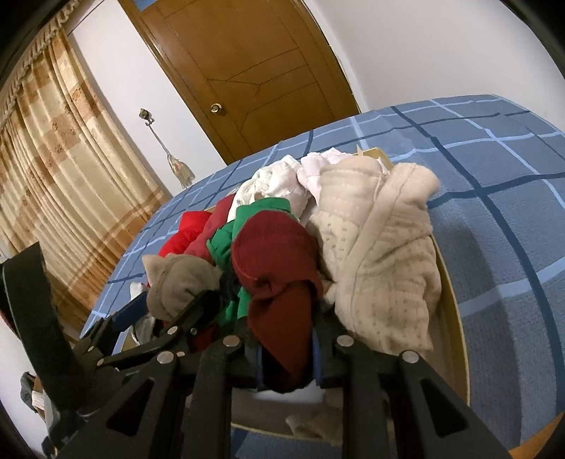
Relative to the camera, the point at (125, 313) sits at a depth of 14.6 cm.
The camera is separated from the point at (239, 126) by 108.3 cm.
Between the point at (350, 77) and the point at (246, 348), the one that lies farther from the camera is the point at (350, 77).
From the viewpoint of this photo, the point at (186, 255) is 13.1 cm away.
